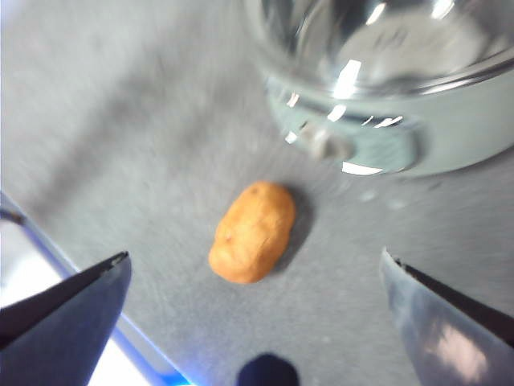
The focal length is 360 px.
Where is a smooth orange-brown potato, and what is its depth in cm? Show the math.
Location: (252, 232)
Opposite edges: (224, 277), (284, 188)
Size in the image = √((284 - 224)² + (277 - 188)²) = 107 px
Actual size ≈ 9.2 cm
Depth = focal length · actual size / size in the image = 360 · 9.2 / 107 = 31.0 cm
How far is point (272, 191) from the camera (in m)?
0.31
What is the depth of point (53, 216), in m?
0.44
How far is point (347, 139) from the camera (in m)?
0.24
